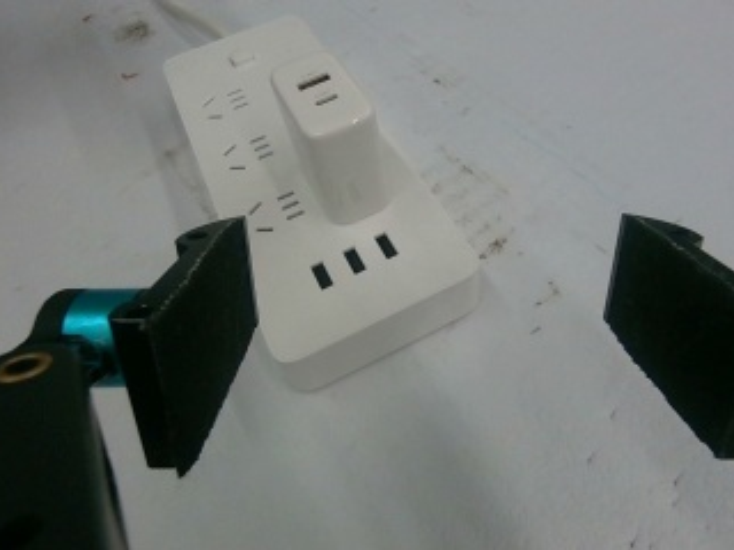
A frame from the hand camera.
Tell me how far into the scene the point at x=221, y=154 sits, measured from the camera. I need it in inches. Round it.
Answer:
10 in
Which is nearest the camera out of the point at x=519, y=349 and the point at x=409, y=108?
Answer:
the point at x=519, y=349
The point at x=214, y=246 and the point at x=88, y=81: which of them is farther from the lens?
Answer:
the point at x=88, y=81
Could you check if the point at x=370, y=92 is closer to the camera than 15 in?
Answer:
yes
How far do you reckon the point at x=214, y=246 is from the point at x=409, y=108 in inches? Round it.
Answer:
8 in
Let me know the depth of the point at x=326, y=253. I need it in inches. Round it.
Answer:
8 in
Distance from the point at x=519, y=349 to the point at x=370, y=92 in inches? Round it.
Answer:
7 in
